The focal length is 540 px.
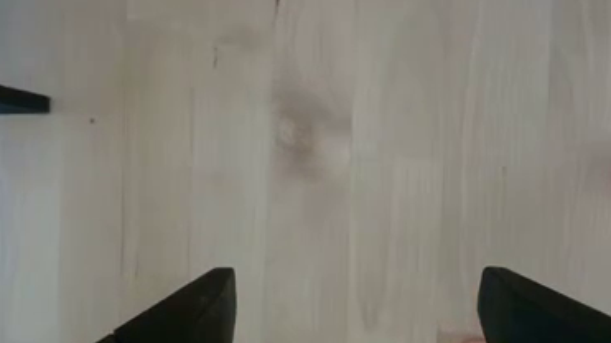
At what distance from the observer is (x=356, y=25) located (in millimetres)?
281

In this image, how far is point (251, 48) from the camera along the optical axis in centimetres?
29.7

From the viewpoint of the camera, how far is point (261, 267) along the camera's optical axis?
11.26 inches

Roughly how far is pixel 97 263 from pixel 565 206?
0.842ft

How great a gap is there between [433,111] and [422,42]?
0.116ft

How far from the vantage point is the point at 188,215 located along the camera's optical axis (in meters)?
0.300

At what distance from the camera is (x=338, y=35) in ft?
0.932

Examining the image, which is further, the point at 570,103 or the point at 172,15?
the point at 172,15

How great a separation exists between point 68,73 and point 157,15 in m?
0.068

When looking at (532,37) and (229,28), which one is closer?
(532,37)

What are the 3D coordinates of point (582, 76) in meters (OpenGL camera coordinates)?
(0.129, 0.044, -0.251)

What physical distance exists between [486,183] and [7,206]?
0.943 feet

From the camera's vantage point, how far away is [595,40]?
0.250 meters

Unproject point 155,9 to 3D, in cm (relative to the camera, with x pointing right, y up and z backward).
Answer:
(-8.7, 9.4, -31.5)

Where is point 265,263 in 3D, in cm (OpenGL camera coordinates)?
(-2.1, -4.9, -28.5)

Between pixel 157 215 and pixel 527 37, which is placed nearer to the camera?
pixel 527 37

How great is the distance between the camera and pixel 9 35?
343mm

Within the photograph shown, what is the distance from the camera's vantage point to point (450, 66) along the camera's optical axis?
10.52 inches

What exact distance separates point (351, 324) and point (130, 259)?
0.439ft

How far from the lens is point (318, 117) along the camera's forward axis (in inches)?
11.17

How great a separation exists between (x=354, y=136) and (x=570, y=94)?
4.07 inches
